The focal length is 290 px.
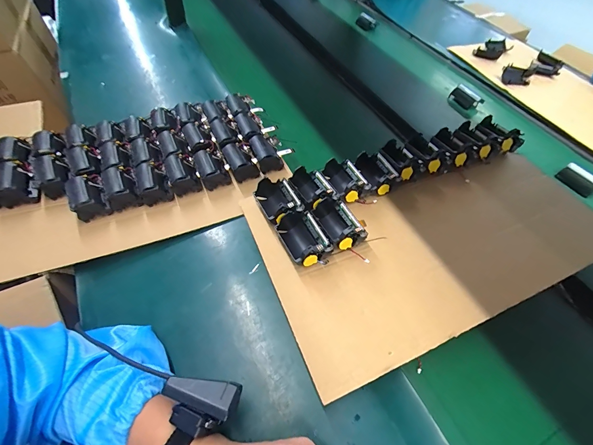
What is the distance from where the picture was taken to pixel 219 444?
0.26 meters

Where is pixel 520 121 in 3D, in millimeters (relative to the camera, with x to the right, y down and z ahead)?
(533, -240, 698)

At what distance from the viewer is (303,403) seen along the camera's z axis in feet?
1.14

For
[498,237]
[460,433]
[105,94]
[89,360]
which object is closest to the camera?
[89,360]

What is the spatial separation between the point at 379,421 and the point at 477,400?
0.13 metres

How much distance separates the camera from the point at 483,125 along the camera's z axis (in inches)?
21.63

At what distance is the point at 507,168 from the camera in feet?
1.71

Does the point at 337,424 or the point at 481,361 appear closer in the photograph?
the point at 337,424

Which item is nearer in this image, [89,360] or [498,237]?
[89,360]

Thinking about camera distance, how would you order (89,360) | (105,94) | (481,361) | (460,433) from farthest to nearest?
(105,94) → (481,361) → (460,433) → (89,360)

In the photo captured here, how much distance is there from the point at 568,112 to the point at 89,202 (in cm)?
101.2

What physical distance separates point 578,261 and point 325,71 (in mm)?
659

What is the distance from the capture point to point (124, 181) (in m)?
0.47

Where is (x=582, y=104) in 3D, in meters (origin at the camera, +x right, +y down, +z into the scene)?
(0.692, -0.285, 0.710)

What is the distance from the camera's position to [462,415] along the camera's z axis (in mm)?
357

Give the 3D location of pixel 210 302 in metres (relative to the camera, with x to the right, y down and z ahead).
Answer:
(-0.125, 0.117, 0.426)

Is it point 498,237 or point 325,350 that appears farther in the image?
point 498,237

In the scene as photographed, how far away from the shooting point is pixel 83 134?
51.5 cm

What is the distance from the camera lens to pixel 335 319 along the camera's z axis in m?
0.36

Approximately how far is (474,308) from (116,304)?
0.50 metres

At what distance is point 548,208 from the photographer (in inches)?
18.36

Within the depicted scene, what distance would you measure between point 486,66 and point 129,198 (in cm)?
94.9

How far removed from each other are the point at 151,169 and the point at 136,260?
153mm
